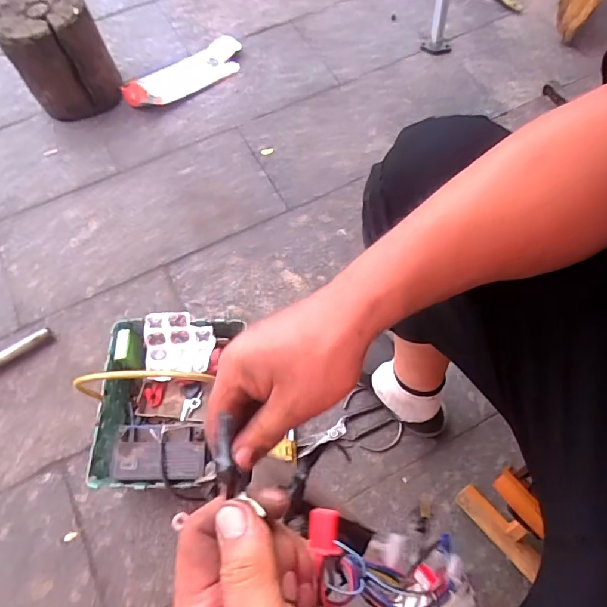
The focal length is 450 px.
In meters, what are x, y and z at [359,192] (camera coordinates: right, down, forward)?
(0.135, -0.250, 1.056)

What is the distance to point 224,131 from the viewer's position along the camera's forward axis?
1200 mm

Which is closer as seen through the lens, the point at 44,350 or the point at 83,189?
the point at 44,350

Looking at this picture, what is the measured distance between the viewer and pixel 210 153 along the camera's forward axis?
3.801ft

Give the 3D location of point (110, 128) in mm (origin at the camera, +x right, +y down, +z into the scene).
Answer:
(-484, -437, 1240)

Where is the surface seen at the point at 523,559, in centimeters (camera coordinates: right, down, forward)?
(33.7, 39.2, 62.7)

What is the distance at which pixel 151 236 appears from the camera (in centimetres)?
105.9

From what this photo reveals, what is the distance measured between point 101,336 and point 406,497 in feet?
2.190

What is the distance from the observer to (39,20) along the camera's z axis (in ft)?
3.603

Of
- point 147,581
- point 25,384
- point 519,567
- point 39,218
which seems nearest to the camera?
point 519,567

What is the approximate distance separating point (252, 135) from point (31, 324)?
659 millimetres

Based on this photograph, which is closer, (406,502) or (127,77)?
(406,502)

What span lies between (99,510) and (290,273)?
1.835 ft

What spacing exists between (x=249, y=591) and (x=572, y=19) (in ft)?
5.164

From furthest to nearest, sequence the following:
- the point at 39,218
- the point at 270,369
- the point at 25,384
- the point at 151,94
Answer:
the point at 151,94 → the point at 39,218 → the point at 25,384 → the point at 270,369

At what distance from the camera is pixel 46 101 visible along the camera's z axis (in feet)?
4.072

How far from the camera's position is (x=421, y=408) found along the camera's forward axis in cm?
69.4

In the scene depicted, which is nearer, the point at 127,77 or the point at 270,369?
the point at 270,369

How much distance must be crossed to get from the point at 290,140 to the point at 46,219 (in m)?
0.599

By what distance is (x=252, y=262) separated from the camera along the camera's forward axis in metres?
0.986

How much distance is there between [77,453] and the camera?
32.51 inches

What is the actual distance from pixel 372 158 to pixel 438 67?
1.272ft

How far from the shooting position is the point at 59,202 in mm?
1128
